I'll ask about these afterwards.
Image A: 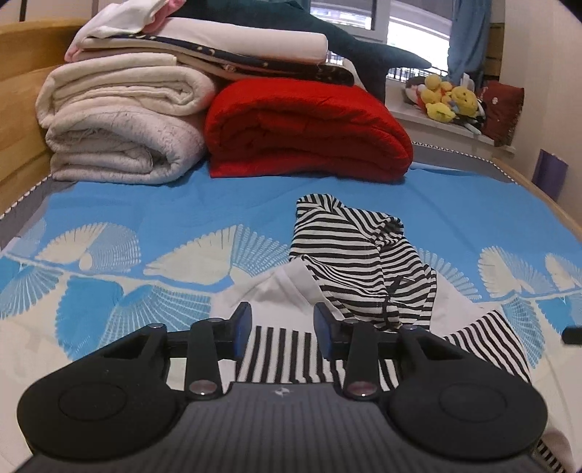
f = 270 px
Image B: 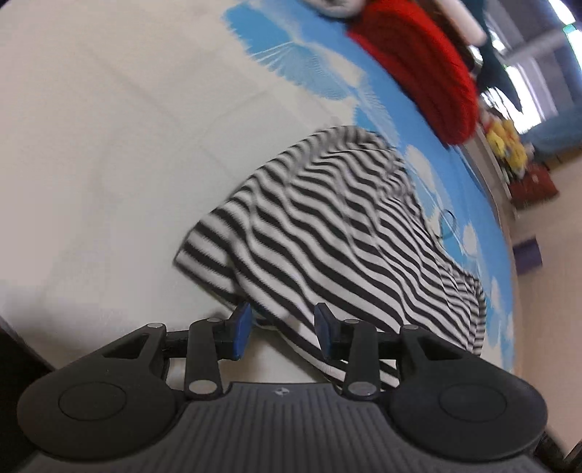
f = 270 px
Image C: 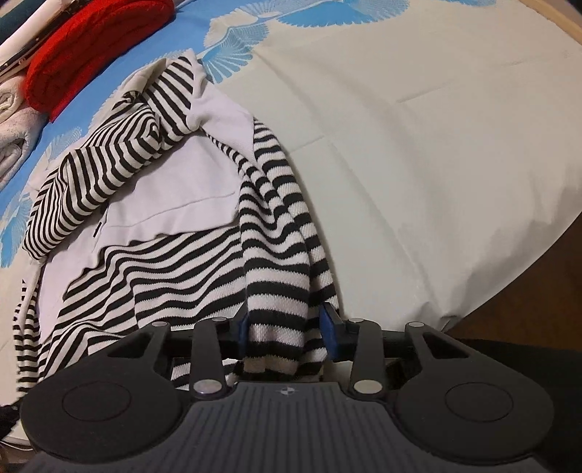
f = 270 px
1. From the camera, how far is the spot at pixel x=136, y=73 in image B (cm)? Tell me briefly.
Somewhere near 20 cm.
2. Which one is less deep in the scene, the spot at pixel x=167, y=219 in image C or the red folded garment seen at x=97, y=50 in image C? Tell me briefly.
Going with the spot at pixel x=167, y=219 in image C.
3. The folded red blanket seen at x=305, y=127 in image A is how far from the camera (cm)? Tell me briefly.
Approximately 62 cm.
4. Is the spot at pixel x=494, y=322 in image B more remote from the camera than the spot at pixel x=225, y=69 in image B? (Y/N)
Y.
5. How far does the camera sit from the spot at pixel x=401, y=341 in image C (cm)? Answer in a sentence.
I'd say 8 cm.
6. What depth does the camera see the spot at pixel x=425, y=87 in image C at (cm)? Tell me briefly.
23 cm, roughly.
